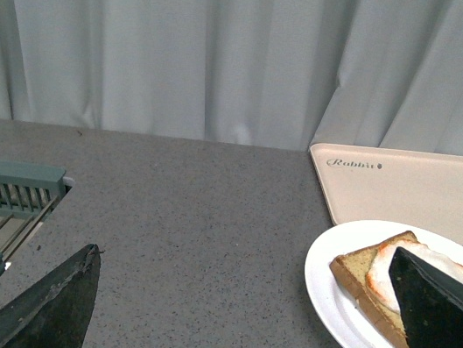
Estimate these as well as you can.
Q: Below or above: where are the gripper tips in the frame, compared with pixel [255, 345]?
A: above
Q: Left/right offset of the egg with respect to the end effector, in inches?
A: 6.4 inches to the right
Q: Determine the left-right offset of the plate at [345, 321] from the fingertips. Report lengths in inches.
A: 4.8 inches to the right
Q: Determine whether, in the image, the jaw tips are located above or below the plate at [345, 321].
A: above
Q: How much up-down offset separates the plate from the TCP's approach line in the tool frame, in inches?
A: 8.1 inches down
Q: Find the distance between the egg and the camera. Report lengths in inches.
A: 13.8 inches
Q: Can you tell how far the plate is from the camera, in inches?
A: 13.2 inches
